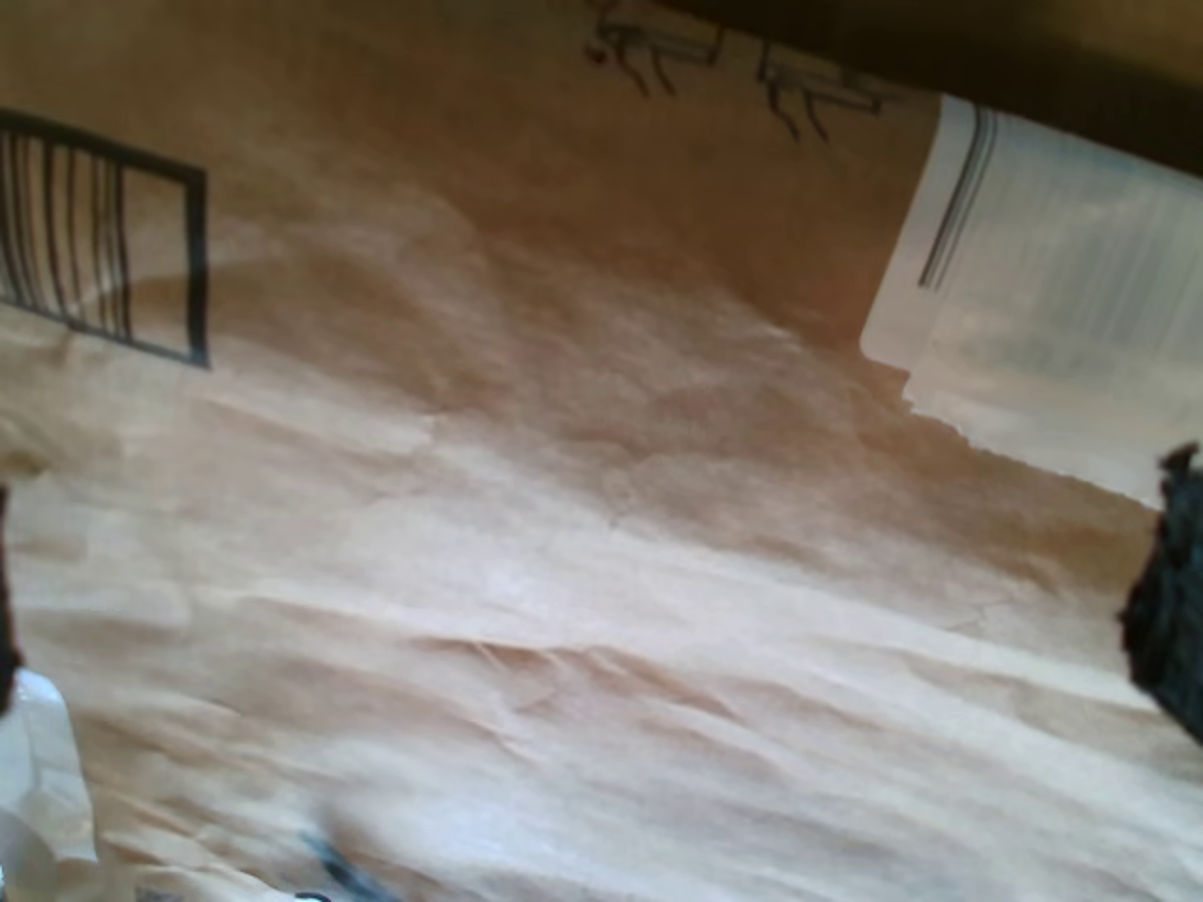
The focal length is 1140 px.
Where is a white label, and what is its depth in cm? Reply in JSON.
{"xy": [1053, 303], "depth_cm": 15.5}
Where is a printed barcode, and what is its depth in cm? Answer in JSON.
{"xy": [106, 233], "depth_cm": 17.7}
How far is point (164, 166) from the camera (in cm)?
16.8
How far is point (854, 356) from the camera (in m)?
0.163
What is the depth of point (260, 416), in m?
0.201
